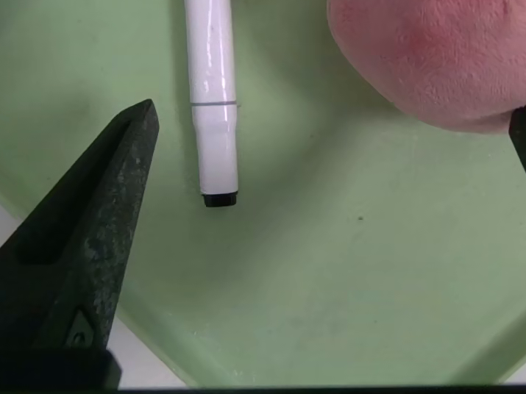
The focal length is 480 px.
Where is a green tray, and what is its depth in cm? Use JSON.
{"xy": [374, 276], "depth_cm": 19.2}
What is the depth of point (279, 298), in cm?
18.9
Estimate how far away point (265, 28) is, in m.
0.179
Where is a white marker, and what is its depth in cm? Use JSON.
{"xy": [216, 112], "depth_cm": 16.6}
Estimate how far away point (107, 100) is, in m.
0.176
